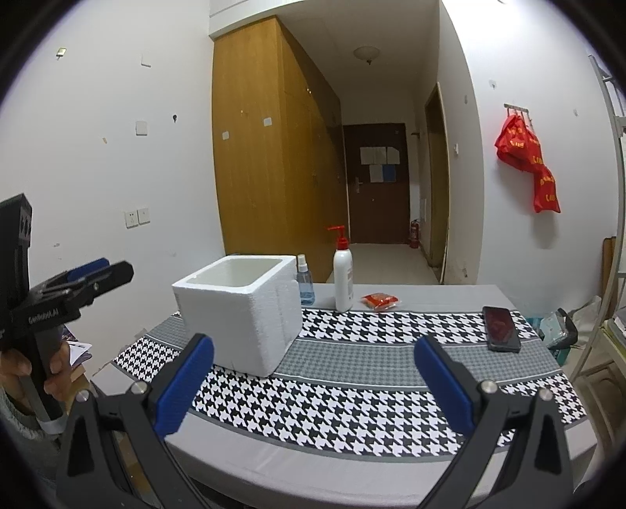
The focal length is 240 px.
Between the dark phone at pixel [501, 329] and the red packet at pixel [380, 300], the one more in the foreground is the dark phone.
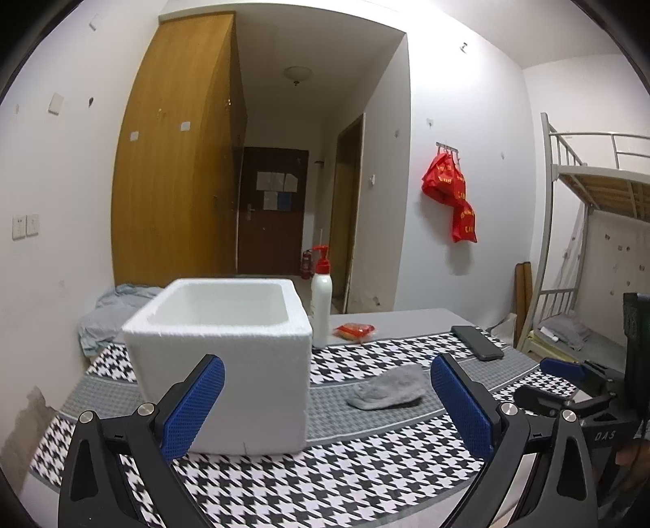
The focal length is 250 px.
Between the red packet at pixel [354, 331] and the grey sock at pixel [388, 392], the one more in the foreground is the grey sock.
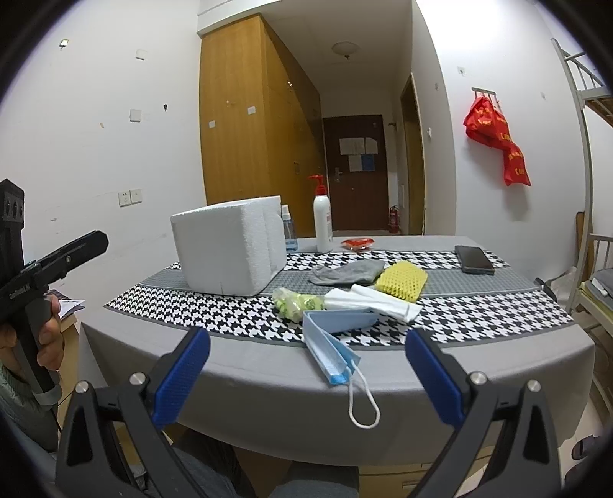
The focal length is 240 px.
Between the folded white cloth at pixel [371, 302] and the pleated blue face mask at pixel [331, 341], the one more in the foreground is the pleated blue face mask.
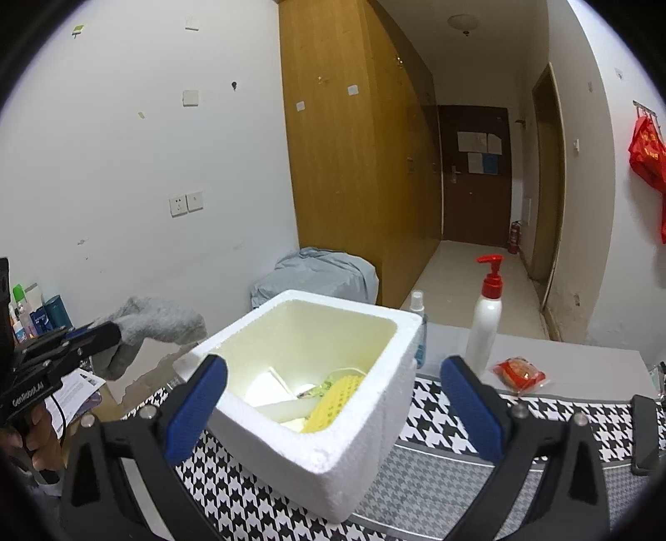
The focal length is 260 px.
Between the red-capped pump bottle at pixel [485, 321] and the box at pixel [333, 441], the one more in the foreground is the box.
